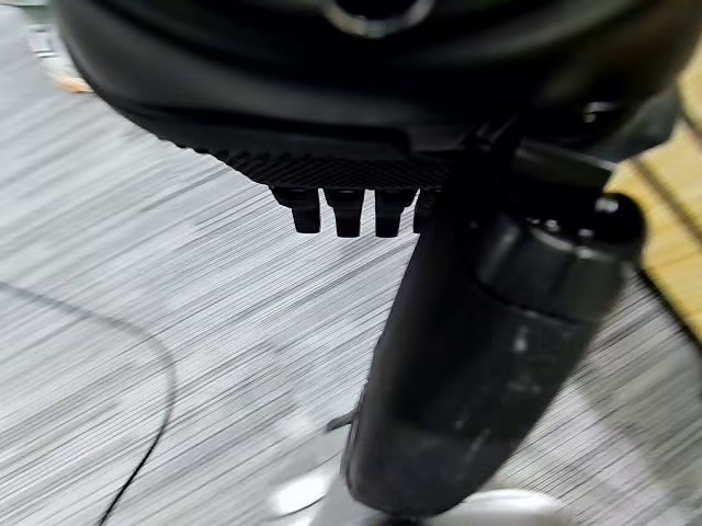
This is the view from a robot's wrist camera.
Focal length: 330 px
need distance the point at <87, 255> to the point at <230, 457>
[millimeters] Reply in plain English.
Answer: It's about 501 millimeters.
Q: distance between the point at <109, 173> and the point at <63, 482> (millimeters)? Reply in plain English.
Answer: The distance is about 609 millimeters.
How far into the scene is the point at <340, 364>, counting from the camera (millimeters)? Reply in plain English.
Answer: About 615 millimeters from the camera.
